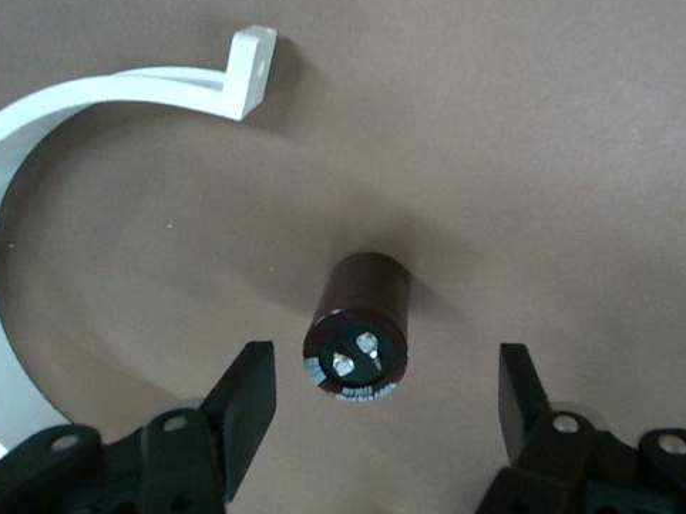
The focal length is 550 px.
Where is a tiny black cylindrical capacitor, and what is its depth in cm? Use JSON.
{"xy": [356, 350], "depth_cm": 14.3}
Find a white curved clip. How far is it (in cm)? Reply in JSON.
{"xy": [3, 406], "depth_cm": 19.0}
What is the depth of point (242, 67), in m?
0.153
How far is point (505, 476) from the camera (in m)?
0.090
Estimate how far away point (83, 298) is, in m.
0.196
